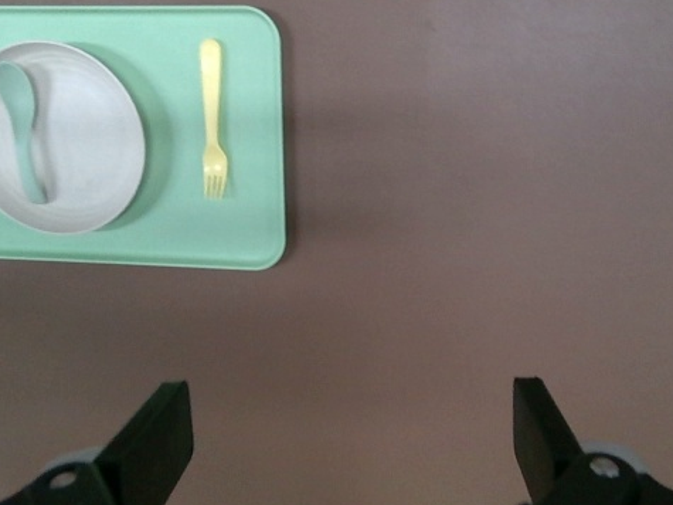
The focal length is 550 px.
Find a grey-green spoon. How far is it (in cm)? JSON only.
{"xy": [12, 81], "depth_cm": 54.2}
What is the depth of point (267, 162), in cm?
55.7
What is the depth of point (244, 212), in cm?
57.0
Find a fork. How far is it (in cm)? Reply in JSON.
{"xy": [210, 50], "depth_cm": 53.3}
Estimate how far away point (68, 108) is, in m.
0.560
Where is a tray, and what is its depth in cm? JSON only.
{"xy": [169, 226], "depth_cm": 58.1}
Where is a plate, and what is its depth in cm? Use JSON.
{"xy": [88, 145], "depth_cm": 56.7}
